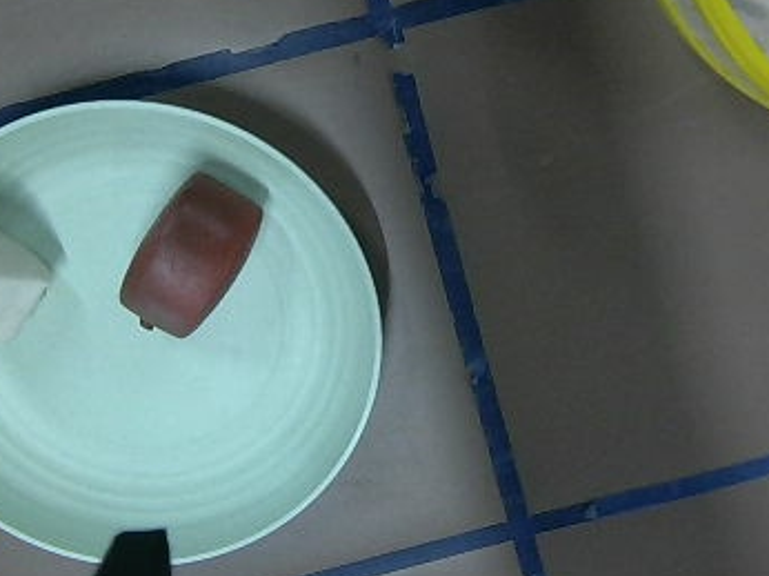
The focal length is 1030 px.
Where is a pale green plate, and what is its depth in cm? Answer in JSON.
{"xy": [85, 430], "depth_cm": 44.3}
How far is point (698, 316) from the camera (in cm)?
44.9
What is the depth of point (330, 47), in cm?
41.5
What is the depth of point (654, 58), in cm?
42.2
